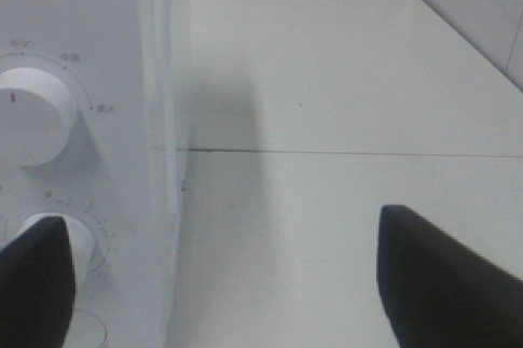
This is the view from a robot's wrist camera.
Question: Find the left/right offset of the round button at [25, 116] relative to the tips of the gripper. (Unit: millimetres)
Answer: 71 to the left

Question: Distance of the round button at [25, 116] from the lens? (Unit: millimetres) Leave out the unit.
Answer: 207

